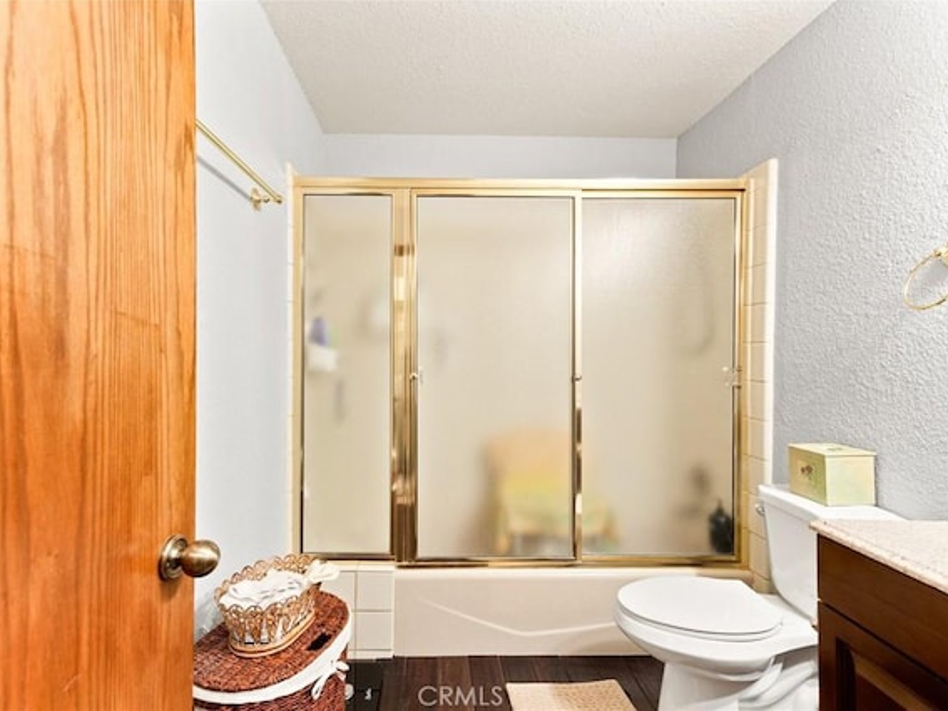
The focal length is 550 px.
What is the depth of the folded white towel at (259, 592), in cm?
130.3
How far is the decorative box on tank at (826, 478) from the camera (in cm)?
157.8
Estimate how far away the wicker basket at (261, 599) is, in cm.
125.4
